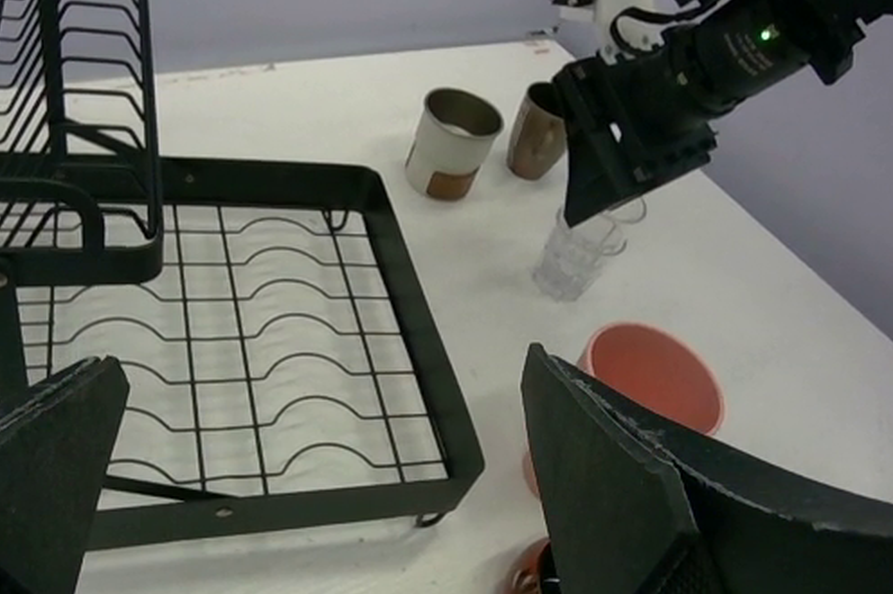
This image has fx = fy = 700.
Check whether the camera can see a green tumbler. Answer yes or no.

no

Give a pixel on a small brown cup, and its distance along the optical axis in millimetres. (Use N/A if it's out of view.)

(x=541, y=130), 692 millimetres

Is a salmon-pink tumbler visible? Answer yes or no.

yes

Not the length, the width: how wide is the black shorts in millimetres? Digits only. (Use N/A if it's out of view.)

N/A

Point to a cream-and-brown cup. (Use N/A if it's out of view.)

(x=454, y=143)

